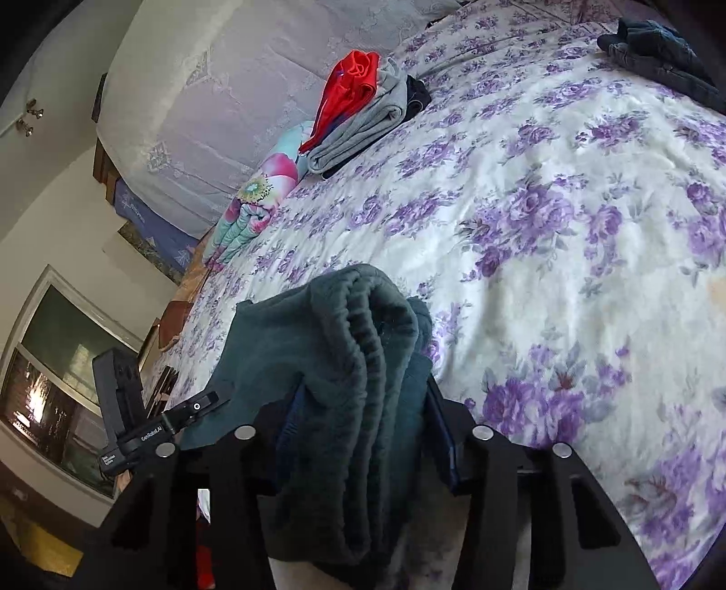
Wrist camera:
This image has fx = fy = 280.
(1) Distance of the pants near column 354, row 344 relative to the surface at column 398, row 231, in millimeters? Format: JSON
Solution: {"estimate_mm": 112}
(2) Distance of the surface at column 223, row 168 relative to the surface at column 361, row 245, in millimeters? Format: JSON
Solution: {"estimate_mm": 1027}
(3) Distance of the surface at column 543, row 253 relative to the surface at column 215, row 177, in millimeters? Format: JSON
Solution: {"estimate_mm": 1207}
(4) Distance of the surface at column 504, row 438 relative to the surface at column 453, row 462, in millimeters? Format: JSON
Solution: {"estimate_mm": 17}
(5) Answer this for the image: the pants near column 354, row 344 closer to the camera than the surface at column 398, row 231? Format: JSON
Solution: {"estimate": true}
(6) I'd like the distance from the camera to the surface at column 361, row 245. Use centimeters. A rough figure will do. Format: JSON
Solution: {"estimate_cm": 22}
